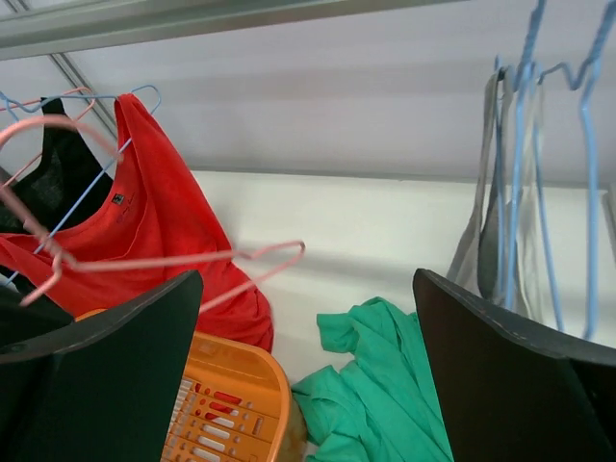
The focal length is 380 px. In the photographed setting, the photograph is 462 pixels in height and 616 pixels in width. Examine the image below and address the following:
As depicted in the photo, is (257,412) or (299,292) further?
(299,292)

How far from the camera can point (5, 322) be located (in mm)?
225

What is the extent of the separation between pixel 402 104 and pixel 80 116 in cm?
74.0

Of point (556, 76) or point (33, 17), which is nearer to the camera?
point (33, 17)

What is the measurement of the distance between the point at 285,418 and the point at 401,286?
1.068ft

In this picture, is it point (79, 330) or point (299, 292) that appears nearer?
point (79, 330)

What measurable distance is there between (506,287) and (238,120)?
0.71 meters

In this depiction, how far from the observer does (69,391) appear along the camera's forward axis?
0.07m

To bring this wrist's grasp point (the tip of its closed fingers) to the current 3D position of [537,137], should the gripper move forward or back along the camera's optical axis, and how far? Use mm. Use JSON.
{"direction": "forward", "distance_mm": 213}

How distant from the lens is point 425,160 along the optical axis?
0.76 m

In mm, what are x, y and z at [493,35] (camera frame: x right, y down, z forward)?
(271, -295, 546)

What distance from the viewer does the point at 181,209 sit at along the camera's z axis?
0.68 meters

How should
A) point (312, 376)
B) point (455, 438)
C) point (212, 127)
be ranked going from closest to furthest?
1. point (455, 438)
2. point (312, 376)
3. point (212, 127)

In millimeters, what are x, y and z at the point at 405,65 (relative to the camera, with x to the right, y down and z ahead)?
(162, -285, 625)

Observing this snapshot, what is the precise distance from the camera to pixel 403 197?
0.76 m

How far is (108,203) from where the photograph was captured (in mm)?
559

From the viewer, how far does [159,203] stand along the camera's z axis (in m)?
0.65

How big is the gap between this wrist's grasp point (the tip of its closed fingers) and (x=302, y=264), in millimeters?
566

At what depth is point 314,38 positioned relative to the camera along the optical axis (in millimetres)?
637

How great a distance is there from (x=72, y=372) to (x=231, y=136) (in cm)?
87.0

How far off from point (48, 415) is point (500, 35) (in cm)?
66.4

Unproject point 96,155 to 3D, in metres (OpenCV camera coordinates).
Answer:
(-0.545, -0.207, 0.957)

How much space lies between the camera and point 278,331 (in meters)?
0.64

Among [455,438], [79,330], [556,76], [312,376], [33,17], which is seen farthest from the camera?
[556,76]

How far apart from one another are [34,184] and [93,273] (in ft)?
0.70

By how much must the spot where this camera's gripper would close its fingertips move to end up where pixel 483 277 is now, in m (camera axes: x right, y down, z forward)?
(0.171, 0.023, 0.214)

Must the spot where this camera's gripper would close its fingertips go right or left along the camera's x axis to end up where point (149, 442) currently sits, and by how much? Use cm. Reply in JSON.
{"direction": "left", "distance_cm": 4.3}
